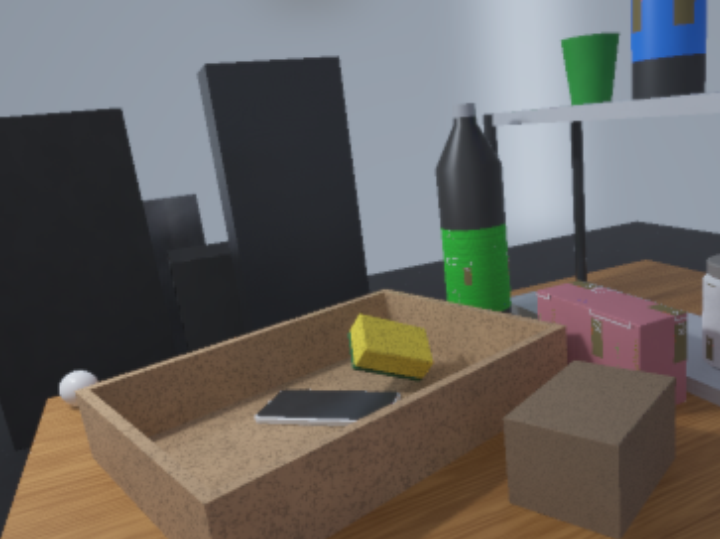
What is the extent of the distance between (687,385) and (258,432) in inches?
17.58

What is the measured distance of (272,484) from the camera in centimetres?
44.1

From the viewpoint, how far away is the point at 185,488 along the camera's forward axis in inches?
17.11

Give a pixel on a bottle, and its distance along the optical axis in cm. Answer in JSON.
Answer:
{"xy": [473, 216], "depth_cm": 79.1}

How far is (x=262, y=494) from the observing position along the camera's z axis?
437 mm

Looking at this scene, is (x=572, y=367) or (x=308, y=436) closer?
(x=572, y=367)

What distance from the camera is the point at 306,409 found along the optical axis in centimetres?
67.9

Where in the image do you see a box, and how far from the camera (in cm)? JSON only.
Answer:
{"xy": [592, 444], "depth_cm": 41.4}

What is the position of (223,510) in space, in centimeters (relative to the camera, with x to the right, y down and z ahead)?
(-8.9, 16.0, 42.0)

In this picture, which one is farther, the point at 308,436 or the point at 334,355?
the point at 334,355

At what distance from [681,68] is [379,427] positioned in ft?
1.569

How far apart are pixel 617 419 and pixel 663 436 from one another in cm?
7.2

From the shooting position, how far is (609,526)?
0.420 metres

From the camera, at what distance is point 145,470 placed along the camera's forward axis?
0.508 m

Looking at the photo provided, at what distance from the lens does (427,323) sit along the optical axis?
80.4cm

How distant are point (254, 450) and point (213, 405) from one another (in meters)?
0.125

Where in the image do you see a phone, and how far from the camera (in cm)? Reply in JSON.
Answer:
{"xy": [324, 407], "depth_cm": 67.8}

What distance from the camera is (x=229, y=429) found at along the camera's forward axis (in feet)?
2.226

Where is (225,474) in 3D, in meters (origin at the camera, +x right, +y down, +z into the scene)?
(-0.123, 0.191, 0.586)
